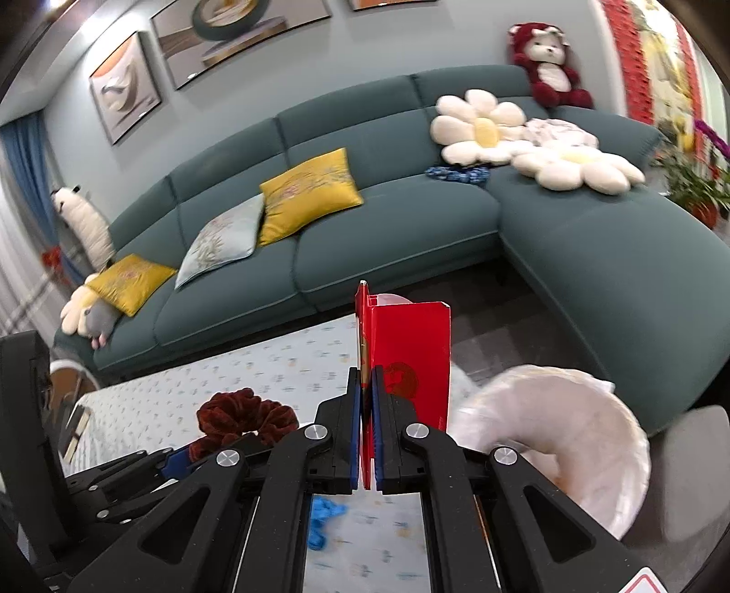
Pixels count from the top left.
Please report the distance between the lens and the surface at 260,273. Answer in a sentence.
It's 90.4 cm away.
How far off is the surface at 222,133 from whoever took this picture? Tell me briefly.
Depth: 119.9 cm.
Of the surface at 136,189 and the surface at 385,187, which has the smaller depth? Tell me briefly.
Looks like the surface at 385,187.
